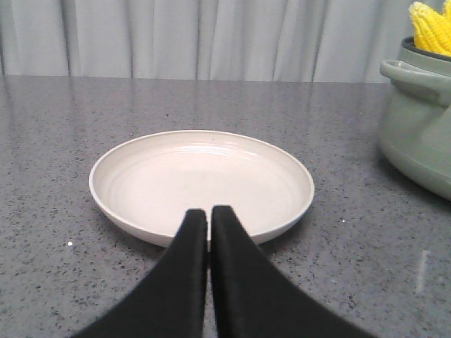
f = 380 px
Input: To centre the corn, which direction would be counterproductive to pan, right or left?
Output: left
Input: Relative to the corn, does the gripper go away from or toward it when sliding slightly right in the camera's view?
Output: toward
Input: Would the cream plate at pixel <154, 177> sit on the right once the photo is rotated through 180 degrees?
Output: yes
